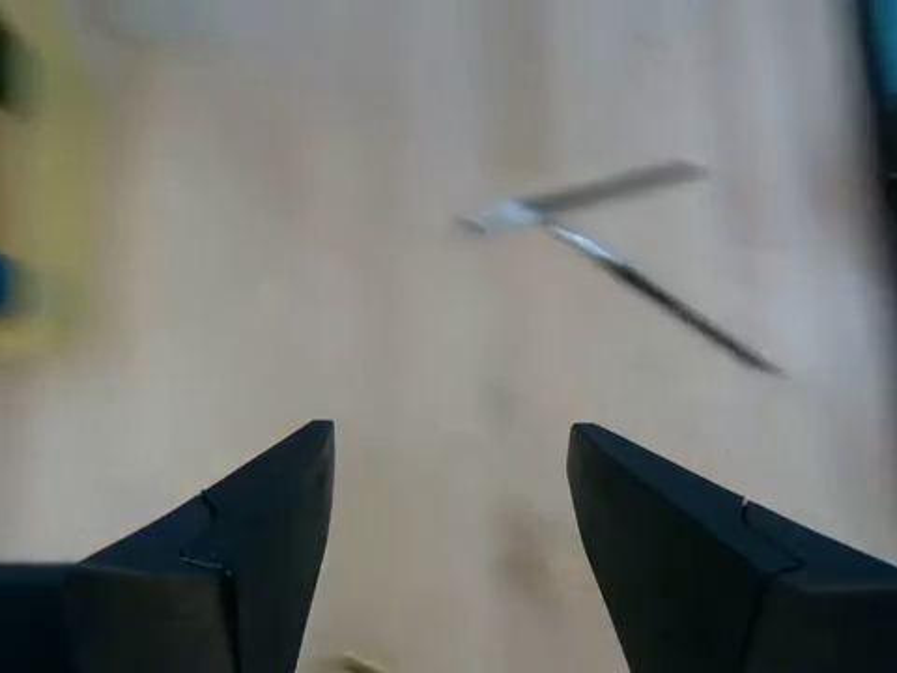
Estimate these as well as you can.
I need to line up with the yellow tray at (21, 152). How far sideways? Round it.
left by 0.21 m

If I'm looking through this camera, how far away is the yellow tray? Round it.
0.33 m

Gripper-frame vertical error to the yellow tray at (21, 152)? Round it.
up by 0.04 m

